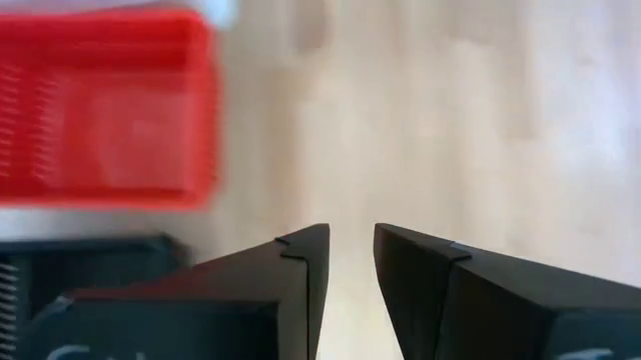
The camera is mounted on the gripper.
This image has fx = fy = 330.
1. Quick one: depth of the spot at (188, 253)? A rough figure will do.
The depth is 16 inches.
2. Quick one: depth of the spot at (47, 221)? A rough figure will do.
The depth is 16 inches.
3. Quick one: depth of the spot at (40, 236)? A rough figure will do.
The depth is 16 inches.
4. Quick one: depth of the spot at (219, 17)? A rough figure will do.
The depth is 18 inches.
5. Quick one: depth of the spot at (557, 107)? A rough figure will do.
The depth is 16 inches.
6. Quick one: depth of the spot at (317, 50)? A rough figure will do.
The depth is 17 inches.
